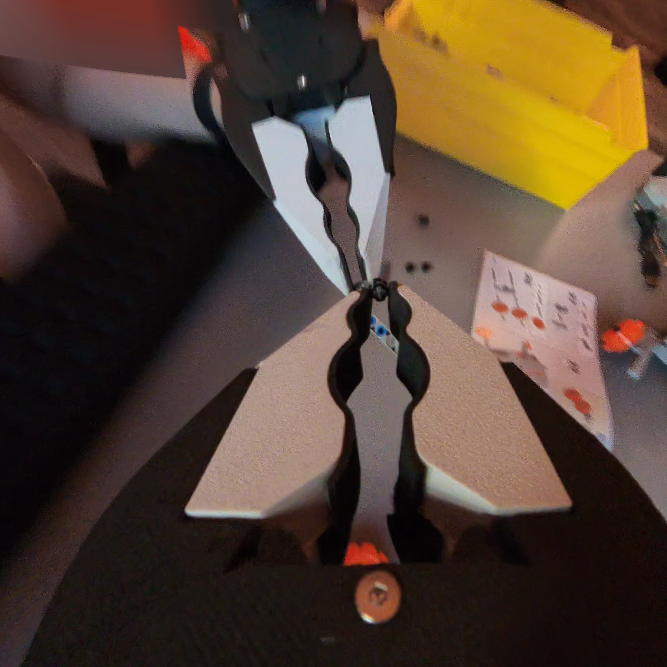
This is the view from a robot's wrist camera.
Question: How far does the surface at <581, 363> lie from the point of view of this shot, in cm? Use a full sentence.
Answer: The distance between the lens and the surface at <581, 363> is 32.5 cm.

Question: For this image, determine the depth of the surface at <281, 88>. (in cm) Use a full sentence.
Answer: From the viewpoint of this photo, the surface at <281, 88> is 20.2 cm away.

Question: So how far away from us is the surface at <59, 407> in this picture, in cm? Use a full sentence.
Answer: The range from the camera to the surface at <59, 407> is 23.9 cm.

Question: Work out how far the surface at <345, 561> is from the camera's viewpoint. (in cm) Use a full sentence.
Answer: Looking through the camera, the surface at <345, 561> is about 23.5 cm away.

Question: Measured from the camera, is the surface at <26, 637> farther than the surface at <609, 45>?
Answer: No.

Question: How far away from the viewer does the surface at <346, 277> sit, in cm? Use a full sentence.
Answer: The surface at <346, 277> sits 20.5 cm from the camera.

